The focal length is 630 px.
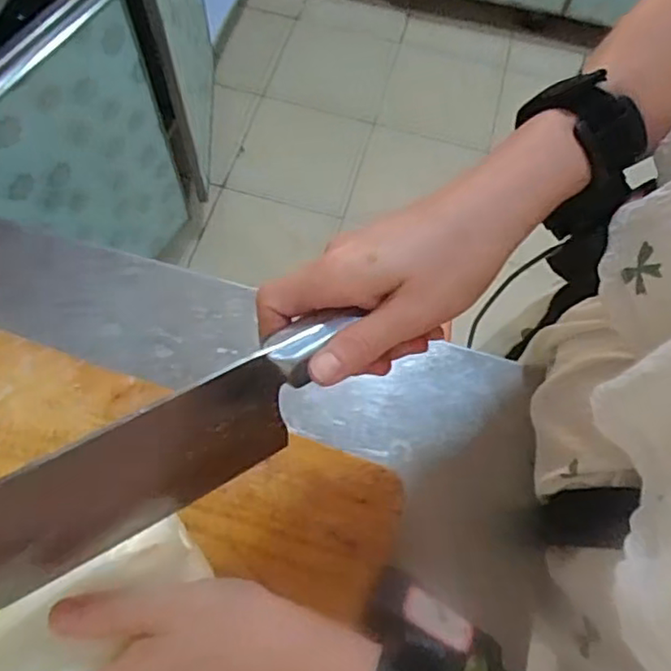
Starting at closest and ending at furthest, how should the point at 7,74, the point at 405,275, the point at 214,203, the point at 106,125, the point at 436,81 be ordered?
the point at 405,275 → the point at 7,74 → the point at 106,125 → the point at 214,203 → the point at 436,81

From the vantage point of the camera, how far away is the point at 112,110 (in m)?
0.912

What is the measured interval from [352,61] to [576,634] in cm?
158.6

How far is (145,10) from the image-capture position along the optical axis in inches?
40.26

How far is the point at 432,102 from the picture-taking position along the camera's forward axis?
171.0 cm

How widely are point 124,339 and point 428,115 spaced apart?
1.448 m

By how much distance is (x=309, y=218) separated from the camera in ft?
4.949

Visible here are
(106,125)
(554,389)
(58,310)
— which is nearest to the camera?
(554,389)

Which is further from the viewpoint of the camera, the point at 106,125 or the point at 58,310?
the point at 106,125

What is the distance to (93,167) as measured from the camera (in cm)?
96.4

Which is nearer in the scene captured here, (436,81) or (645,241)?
(645,241)

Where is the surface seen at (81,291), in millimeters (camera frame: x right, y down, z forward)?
(-203, -41, 503)

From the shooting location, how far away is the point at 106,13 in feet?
2.519

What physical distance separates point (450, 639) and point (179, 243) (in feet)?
3.691

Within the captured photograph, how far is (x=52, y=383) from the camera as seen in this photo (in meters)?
0.443

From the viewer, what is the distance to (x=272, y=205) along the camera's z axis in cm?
150.2

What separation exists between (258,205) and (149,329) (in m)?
1.047

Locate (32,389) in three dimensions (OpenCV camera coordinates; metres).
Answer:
(-0.209, 0.032, 0.443)

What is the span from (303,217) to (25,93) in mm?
822

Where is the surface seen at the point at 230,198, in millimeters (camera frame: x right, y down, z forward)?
(-251, -342, 1478)

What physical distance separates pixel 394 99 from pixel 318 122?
0.897ft

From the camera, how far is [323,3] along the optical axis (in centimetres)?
171.1
